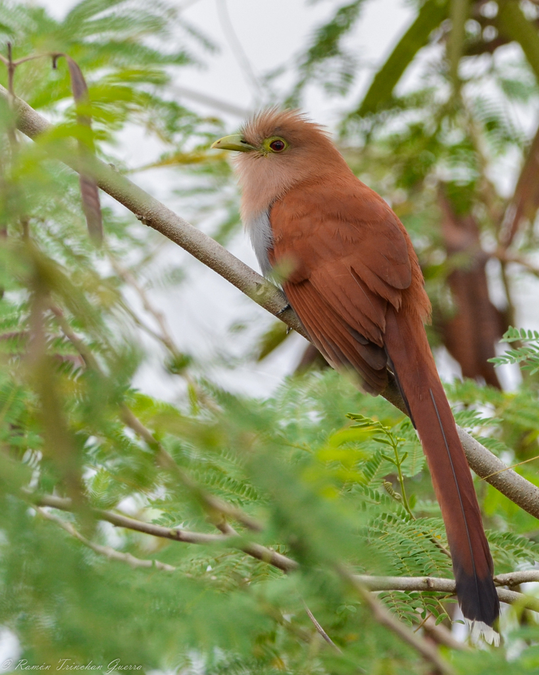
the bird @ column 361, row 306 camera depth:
69.0 centimeters
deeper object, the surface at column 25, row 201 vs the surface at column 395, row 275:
the surface at column 395, row 275
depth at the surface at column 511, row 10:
97.5 centimeters
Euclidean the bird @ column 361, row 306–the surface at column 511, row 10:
44.0 centimeters
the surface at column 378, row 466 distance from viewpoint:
59.1 centimeters
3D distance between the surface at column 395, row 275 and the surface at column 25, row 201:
36.0 centimeters
